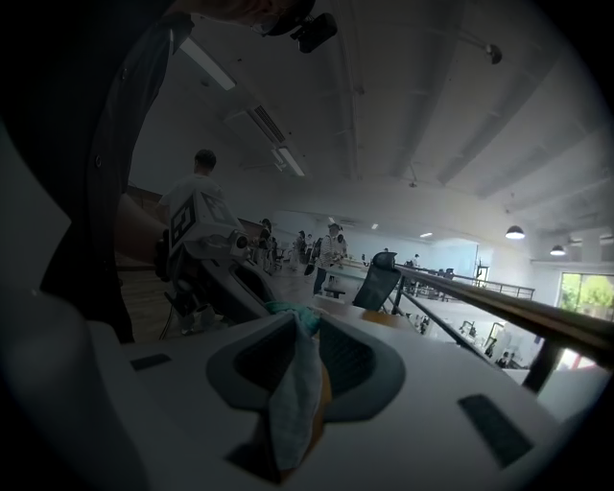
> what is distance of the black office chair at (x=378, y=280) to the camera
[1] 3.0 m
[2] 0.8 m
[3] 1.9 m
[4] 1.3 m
[4] 1.3 m
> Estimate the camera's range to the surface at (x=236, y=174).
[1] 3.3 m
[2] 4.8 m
[1] 3.3 m
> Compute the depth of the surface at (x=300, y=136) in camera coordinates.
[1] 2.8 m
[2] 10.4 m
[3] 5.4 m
[1] 2.8 m
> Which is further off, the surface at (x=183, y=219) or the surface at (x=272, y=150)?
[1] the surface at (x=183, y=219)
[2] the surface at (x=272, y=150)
[2] the surface at (x=272, y=150)
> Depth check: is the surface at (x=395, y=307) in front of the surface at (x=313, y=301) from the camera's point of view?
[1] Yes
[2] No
[2] No
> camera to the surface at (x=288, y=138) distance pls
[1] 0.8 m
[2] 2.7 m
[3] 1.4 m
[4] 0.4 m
[2] 2.7 m
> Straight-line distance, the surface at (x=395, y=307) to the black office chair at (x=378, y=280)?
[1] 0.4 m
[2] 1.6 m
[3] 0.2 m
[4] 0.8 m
[1] 0.4 m
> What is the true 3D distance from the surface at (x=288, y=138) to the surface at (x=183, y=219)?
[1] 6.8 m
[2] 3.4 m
[2] 3.4 m
